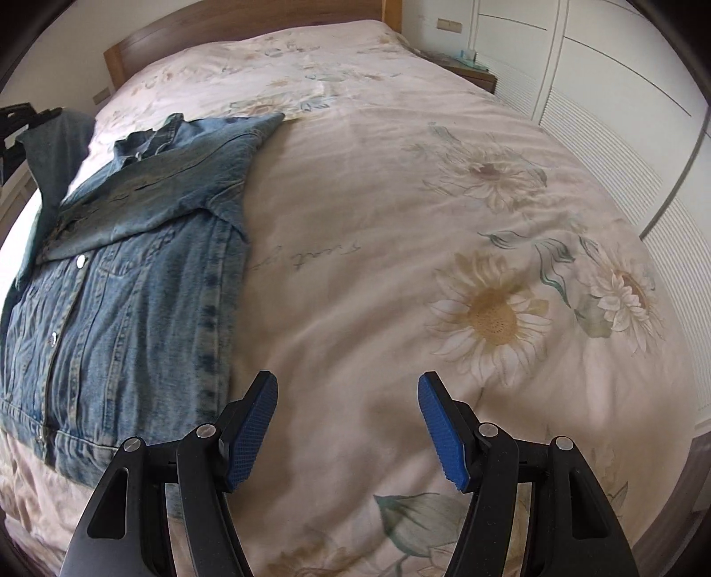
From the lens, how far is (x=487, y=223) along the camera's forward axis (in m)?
0.21

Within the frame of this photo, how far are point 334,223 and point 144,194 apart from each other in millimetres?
261

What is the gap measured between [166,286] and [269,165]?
0.542ft

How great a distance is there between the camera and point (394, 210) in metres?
0.21

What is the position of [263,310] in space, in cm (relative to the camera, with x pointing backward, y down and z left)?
(-17.3, 0.4, 5.7)

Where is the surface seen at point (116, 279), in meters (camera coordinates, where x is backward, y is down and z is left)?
(-0.190, -0.023, 0.224)

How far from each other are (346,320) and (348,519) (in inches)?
4.65

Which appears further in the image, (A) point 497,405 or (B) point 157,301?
(B) point 157,301

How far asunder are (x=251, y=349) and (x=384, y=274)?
0.322 ft

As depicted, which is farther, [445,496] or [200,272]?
[200,272]

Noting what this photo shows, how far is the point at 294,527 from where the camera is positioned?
11.1cm

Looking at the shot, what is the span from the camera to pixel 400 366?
15.3 cm

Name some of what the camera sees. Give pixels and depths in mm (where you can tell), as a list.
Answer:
- hem band (89, 444)
- denim jacket (133, 266): 193 mm

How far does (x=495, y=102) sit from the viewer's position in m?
0.38

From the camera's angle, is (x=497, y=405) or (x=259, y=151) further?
(x=259, y=151)

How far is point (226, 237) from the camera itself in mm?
189

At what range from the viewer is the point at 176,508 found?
0.305 feet

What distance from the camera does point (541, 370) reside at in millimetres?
144
